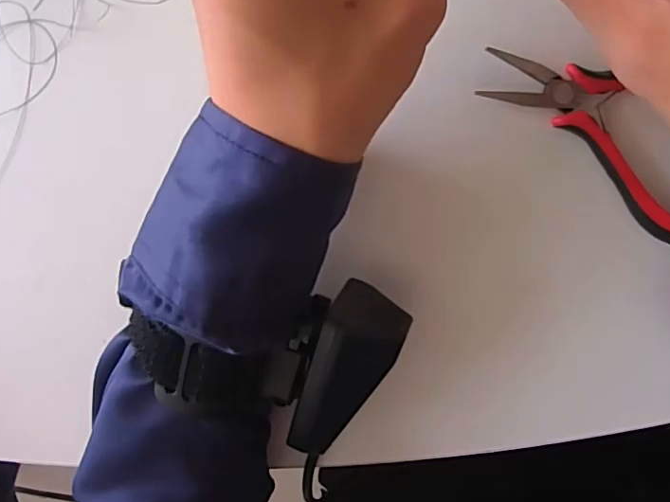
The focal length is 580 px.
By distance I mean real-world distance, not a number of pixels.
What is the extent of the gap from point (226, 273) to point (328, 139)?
5.0 cm

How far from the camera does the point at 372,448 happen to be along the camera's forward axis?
0.256m

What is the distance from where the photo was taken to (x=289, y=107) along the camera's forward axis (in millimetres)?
151

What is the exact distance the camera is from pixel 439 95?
0.731 ft

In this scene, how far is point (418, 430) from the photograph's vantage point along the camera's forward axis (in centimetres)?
24.9

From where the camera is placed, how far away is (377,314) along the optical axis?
0.208 metres

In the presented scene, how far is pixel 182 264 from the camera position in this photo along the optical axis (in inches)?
6.82

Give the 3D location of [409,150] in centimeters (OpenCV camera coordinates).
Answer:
(2.9, -4.0, 22.9)

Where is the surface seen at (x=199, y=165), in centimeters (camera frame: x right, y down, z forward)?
(-4.0, -2.5, 16.9)

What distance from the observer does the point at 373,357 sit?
20.4cm

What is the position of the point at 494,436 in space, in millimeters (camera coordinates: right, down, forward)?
(70, 83, 243)

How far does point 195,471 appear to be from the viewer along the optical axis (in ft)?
0.676

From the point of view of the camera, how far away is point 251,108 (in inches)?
6.09
